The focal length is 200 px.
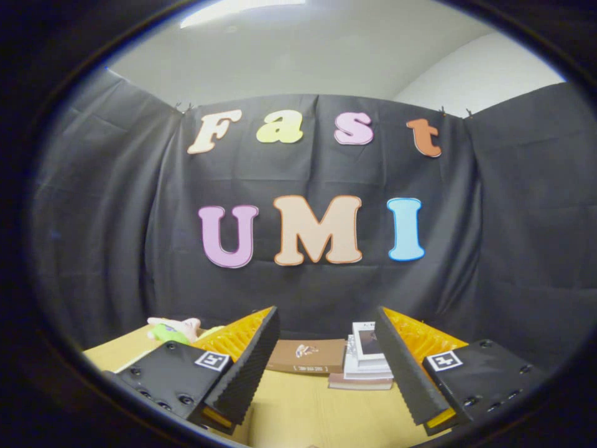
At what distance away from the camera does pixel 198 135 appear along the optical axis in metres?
0.929

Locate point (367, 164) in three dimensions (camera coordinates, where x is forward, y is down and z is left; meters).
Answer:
(0.862, -0.318, -0.305)

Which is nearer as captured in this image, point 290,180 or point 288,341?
point 288,341

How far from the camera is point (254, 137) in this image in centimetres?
91.4

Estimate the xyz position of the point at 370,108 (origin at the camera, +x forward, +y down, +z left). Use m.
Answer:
(0.905, -0.741, -0.357)

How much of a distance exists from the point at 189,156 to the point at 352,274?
3.460 ft

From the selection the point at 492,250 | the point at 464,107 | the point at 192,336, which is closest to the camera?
the point at 192,336

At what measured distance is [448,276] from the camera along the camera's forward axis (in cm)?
73.5

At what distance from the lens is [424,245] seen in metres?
0.788

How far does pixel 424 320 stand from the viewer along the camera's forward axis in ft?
2.356

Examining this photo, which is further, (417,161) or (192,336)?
(417,161)

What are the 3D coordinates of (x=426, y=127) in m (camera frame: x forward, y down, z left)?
(0.859, -0.641, -0.681)

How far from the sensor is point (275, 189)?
2.860ft

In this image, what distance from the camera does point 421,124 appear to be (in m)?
0.863

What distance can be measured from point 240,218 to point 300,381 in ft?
2.411

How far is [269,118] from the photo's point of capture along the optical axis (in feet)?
3.032

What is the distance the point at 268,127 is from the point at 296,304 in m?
0.962

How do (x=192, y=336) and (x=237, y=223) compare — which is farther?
(x=237, y=223)

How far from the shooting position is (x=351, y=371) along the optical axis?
1.160ft

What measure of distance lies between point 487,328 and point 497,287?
0.254 m

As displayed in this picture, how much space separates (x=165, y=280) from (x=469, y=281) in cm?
156.0

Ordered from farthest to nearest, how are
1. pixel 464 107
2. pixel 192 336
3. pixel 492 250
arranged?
1. pixel 464 107
2. pixel 492 250
3. pixel 192 336

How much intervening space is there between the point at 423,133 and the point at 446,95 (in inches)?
24.33
